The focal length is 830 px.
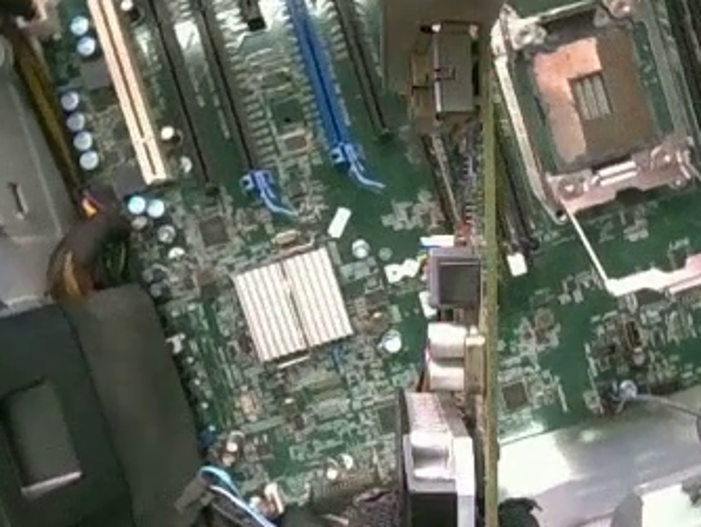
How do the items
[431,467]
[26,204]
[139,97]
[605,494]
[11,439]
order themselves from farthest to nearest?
[605,494] → [139,97] → [26,204] → [11,439] → [431,467]

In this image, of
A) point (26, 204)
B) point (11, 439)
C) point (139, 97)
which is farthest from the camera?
point (139, 97)

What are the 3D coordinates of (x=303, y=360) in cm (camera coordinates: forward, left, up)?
(37.9, 2.1, -4.4)

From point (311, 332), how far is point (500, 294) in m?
0.088

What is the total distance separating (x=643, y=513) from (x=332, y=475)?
0.465ft

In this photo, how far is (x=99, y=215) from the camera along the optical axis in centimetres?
32.1

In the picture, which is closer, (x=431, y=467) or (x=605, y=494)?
(x=431, y=467)

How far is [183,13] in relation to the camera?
375 millimetres

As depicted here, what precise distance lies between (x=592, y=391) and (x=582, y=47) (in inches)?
6.23

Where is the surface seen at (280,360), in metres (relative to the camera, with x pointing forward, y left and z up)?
(0.380, 0.032, -0.044)

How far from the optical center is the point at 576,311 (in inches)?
14.89

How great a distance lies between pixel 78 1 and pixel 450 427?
308mm

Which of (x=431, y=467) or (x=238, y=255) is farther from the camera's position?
(x=238, y=255)

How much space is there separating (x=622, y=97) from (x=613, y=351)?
116 millimetres

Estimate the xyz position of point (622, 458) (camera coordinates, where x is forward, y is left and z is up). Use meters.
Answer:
(0.393, -0.132, -0.095)

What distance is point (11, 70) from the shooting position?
354 mm

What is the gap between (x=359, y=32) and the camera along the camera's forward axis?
0.372 meters

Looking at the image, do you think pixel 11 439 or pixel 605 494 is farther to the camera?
pixel 605 494

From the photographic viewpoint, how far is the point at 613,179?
0.367 m

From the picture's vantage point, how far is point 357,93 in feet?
1.229

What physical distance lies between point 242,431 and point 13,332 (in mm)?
152

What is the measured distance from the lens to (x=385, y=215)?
0.377 meters

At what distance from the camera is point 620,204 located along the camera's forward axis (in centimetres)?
37.4
